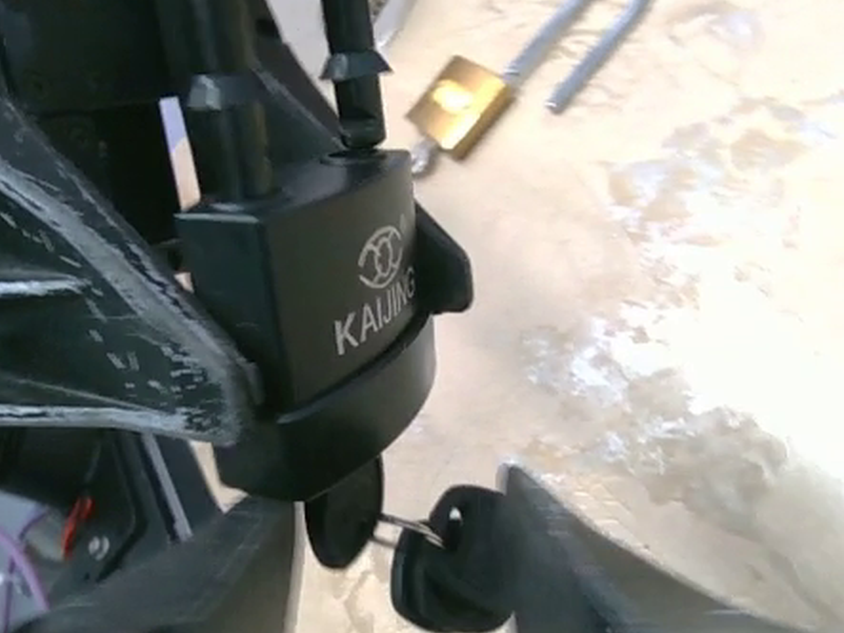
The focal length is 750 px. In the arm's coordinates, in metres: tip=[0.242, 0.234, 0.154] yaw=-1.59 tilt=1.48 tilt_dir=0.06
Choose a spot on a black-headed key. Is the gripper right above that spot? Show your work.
Black-headed key: at (345, 508)
Spot straight below the gripper: (396, 483)
Error right in the picture ≈ -0.009 m
Error up in the picture ≈ -0.004 m
Picture right, in the arm's axes = (cos(yaw), sin(yaw)) = (cos(-1.59), sin(-1.59)) = (-0.019, -1.000)
Picture up, in the arm's axes = (-sin(yaw), cos(yaw)) = (1.000, -0.019)
Move = error right · picture right + error up · picture up = -0.009 · (-0.019, -1.000) + (-0.004) · (1.000, -0.019) = (-0.004, 0.009) m
Goal = tip + move = (0.242, 0.234) + (-0.004, 0.009) = (0.238, 0.243) m
Distance to move = √((-0.004)² + 0.009²) = 0.010 m
Lined up (within 0.02 m)? 0.010 < 0.02, so yes
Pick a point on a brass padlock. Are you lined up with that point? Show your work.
Brass padlock: at (456, 102)
Spot straight below the gripper: (396, 483)
Error right in the picture ≈ -0.059 m (measured in the arm's xy plane; from this camera angle, the point appears right of the landing spot)
Error up in the picture ≈ 0.289 m
Picture right, in the arm's axes = (cos(yaw), sin(yaw)) = (cos(-1.59), sin(-1.59)) = (-0.019, -1.000)
Picture up, in the arm's axes = (-sin(yaw), cos(yaw)) = (1.000, -0.019)
Move = error right · picture right + error up · picture up = -0.059 · (-0.019, -1.000) + 0.289 · (1.000, -0.019) = (0.290, 0.054) m
Goal = tip + move = (0.242, 0.234) + (0.290, 0.054) = (0.532, 0.288) m
Distance to move = √(0.290² + 0.054²) = 0.295 m
Lined up (within 0.02 m)? 0.295 ≥ 0.02, so no
